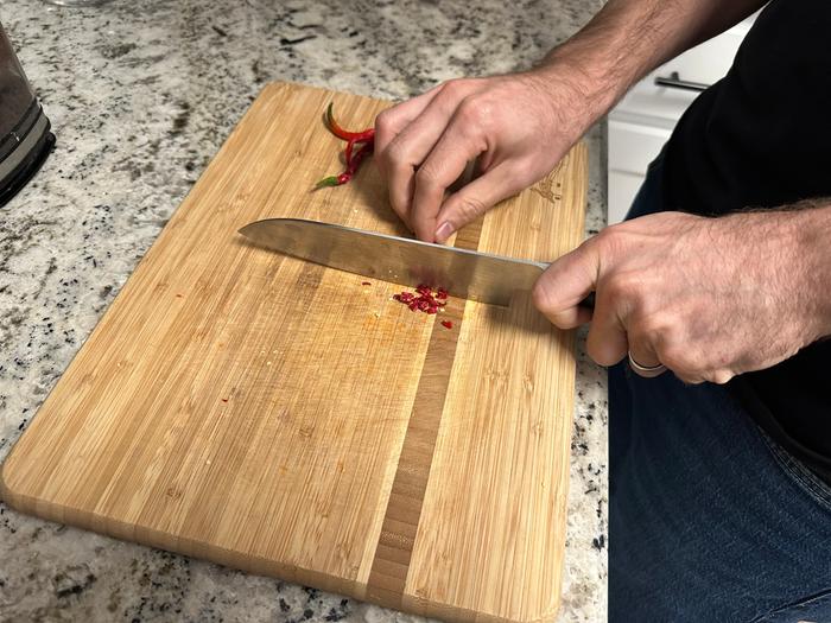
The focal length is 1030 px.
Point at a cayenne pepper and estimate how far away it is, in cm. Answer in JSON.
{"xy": [350, 150], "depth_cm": 76.6}
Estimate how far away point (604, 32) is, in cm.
77.9
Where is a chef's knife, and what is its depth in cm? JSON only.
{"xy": [397, 259], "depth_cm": 68.4}
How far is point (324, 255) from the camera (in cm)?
69.6
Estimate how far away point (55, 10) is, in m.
0.905
